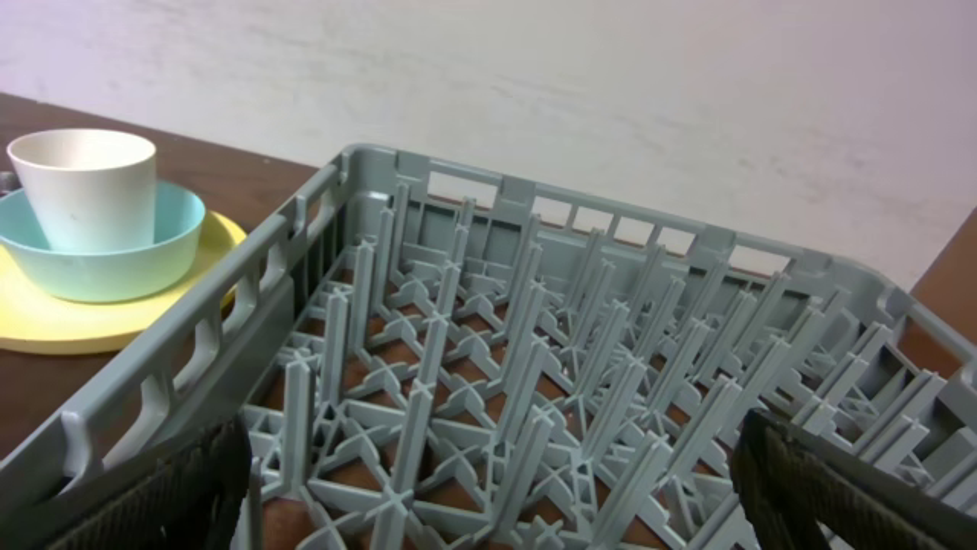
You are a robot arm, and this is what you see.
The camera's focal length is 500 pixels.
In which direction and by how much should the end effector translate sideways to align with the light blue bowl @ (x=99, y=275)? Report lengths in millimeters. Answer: Left 238 millimeters.
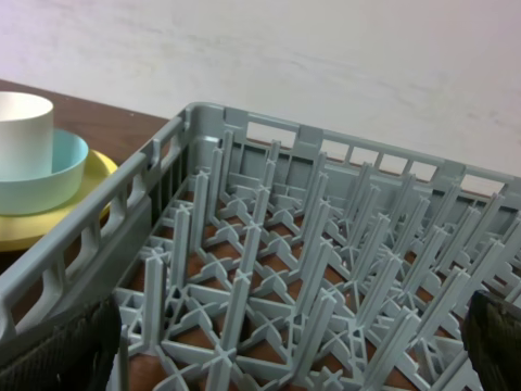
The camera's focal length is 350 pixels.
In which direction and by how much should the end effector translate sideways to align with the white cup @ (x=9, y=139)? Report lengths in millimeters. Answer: Left 244 millimeters.
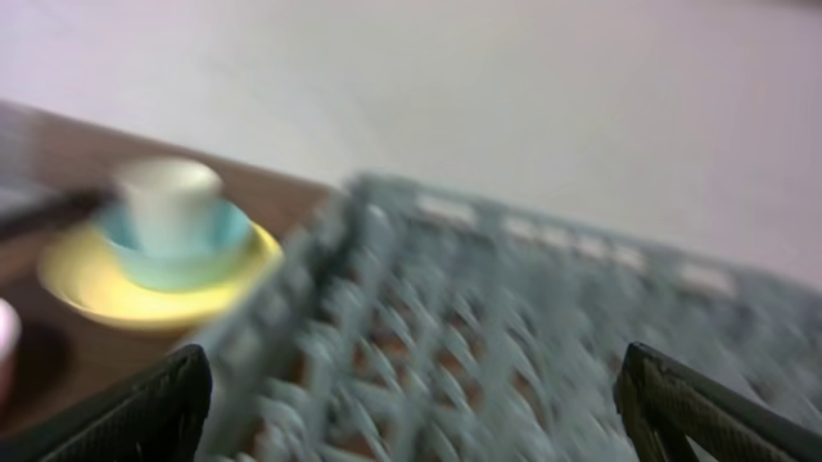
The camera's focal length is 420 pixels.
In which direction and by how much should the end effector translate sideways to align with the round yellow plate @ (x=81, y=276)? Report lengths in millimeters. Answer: Left 278 millimeters.
